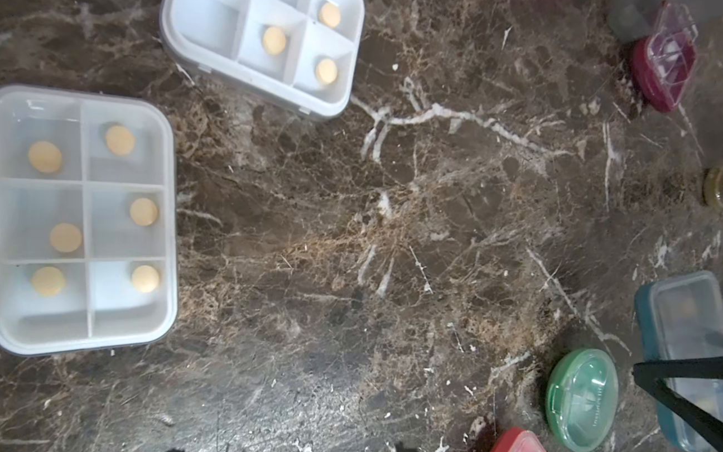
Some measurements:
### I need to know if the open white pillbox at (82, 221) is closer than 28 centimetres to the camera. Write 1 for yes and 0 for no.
1

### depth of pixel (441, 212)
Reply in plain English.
The range from the camera to pixel (441, 212) is 25.9 centimetres.

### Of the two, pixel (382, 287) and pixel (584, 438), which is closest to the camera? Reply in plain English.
Between pixel (382, 287) and pixel (584, 438), the lens is nearest to pixel (382, 287).

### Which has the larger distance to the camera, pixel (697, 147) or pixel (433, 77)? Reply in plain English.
As for pixel (697, 147) and pixel (433, 77), the farther away is pixel (697, 147).

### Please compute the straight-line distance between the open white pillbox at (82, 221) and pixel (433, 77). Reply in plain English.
The 3D distance between the open white pillbox at (82, 221) and pixel (433, 77) comes to 21.4 centimetres.

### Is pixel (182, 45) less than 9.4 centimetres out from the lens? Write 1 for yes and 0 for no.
0

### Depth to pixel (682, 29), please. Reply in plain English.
Along the camera's viewing axis, pixel (682, 29) is 39.2 centimetres out.

